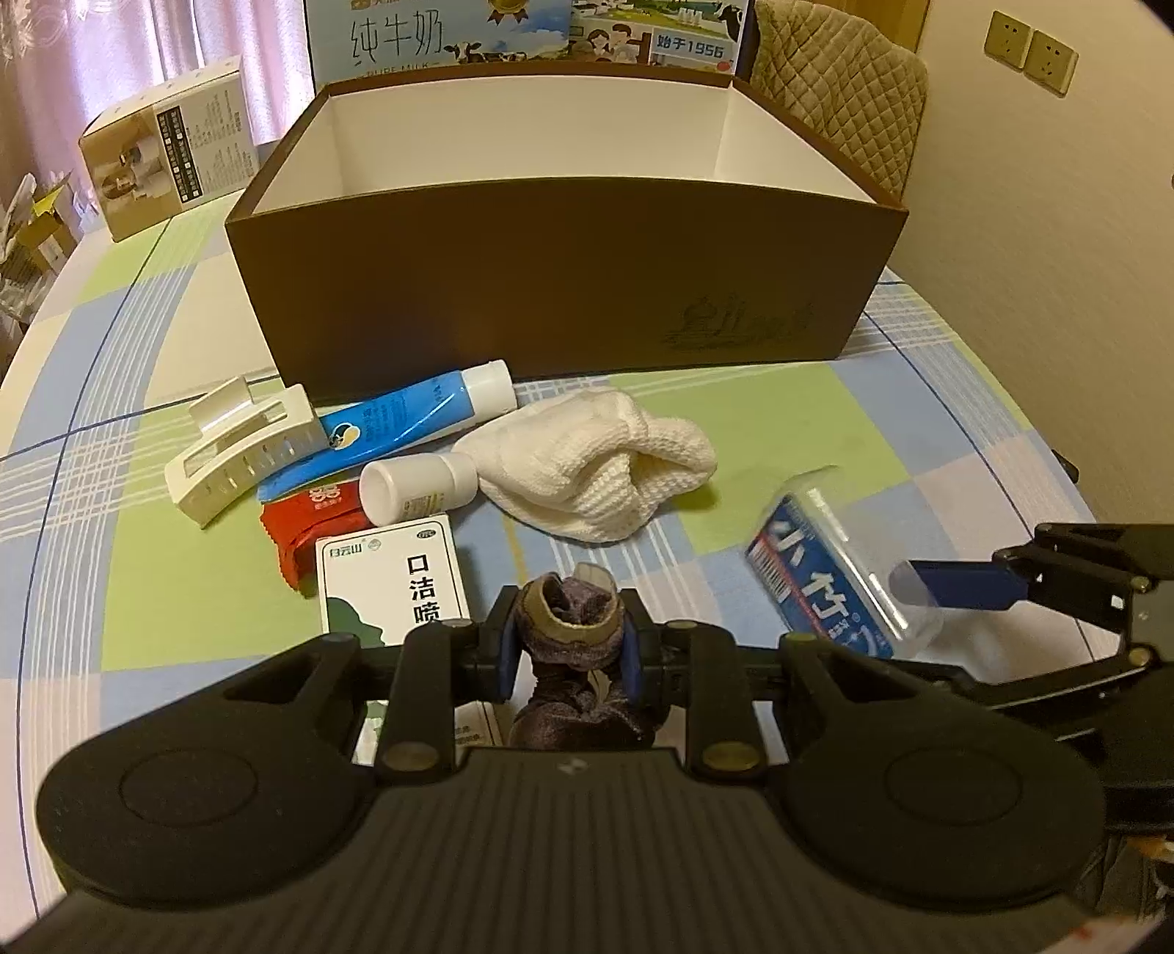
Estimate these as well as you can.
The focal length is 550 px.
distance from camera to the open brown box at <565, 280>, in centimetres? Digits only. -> 24.7
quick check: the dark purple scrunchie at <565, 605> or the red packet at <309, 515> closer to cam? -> dark purple scrunchie
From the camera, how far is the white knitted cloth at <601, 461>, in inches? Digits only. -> 8.4
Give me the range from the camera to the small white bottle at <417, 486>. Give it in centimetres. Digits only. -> 21.1
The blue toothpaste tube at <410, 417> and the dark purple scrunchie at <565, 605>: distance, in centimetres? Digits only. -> 16.0
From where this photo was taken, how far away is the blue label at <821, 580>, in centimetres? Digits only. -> 18.9
